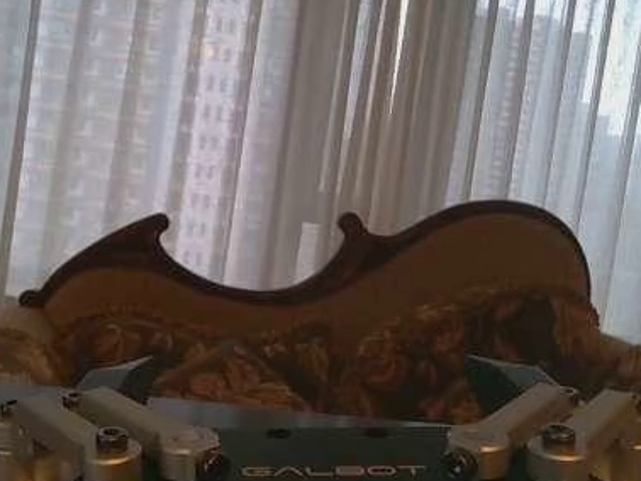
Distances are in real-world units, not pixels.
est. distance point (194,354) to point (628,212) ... 2.03 m
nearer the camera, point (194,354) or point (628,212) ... point (194,354)
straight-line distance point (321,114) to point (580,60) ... 1.11 m
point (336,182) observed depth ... 2.56 m
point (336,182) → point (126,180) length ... 0.78 m
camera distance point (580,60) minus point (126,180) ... 0.37 m
